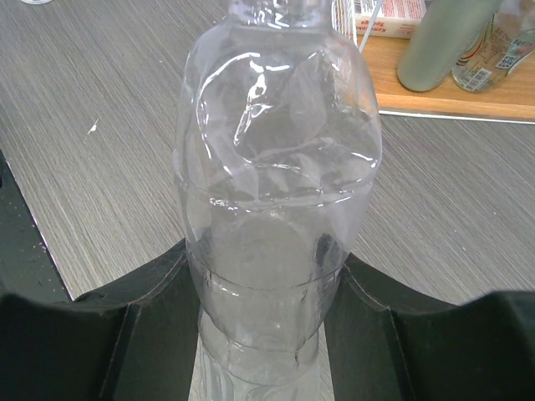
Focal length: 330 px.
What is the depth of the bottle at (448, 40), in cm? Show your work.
Real size ~ 5.6 cm
Edges: (422, 21), (463, 51)
Size in the image = sqrt((463 - 422)**2 + (51 - 21)**2) = 51 px
Distance from the camera = focal length * real size / size in the image = 330 * 5.6 / 51 = 36.2 cm
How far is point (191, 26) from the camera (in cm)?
45.9
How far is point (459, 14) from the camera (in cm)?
32.4
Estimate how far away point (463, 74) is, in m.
0.412
